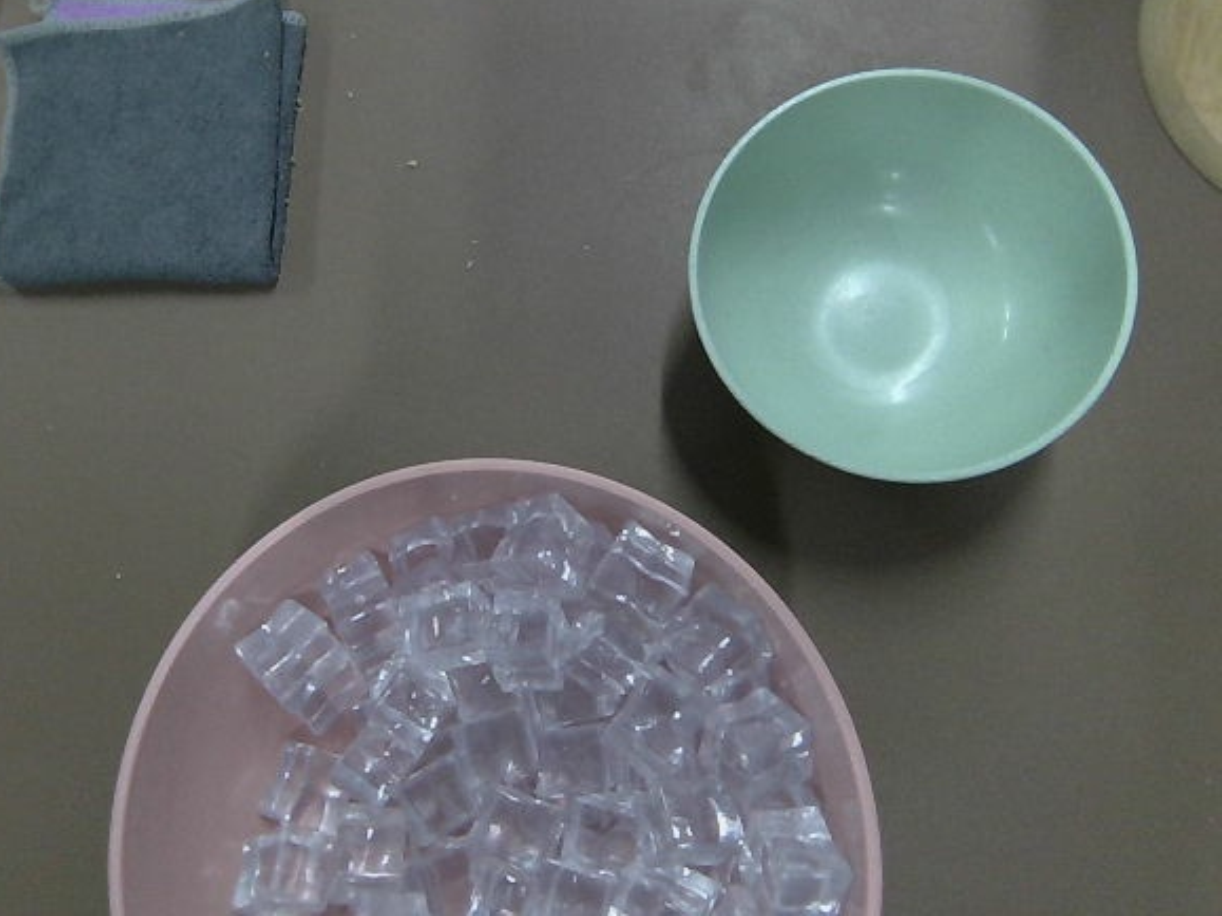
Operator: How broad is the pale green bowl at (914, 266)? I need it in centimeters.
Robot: 13.4
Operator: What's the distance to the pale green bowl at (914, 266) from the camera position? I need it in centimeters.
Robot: 35.6
